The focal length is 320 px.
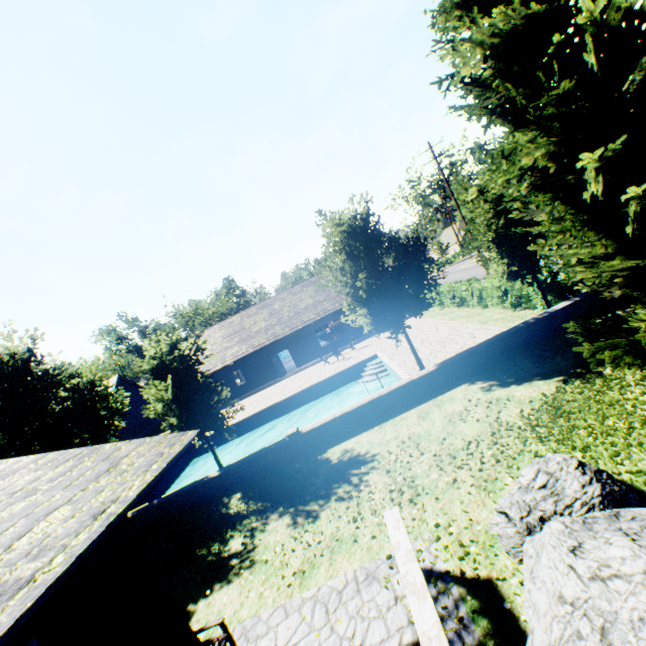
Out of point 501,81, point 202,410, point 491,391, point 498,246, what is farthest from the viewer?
point 498,246

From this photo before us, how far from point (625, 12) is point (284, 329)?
2848cm

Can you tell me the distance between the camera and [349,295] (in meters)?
13.0

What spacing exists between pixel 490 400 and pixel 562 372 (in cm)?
203

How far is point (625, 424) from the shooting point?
623 centimetres

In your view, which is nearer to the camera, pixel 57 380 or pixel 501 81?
pixel 501 81

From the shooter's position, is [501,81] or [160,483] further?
[160,483]

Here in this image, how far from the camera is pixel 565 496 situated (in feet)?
15.7

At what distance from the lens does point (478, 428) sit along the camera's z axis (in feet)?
27.3

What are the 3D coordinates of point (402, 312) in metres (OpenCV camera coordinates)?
(3.07, -0.41, 12.50)

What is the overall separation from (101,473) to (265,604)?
157 inches

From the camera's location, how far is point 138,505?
16172 millimetres

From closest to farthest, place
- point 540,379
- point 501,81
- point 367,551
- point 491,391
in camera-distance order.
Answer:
point 367,551, point 501,81, point 540,379, point 491,391

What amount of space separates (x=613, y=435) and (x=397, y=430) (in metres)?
5.40

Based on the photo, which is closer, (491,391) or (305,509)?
(305,509)

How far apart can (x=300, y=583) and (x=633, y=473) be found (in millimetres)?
6112

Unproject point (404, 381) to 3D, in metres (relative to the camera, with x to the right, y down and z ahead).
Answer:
(2.96, 2.12, 11.78)

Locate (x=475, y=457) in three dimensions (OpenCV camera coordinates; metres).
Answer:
(3.47, 3.06, 7.33)

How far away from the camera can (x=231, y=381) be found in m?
32.0

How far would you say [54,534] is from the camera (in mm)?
3701

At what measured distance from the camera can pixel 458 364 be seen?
460 inches

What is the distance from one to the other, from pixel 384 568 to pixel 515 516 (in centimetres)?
245

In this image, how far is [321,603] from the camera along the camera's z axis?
5641 millimetres
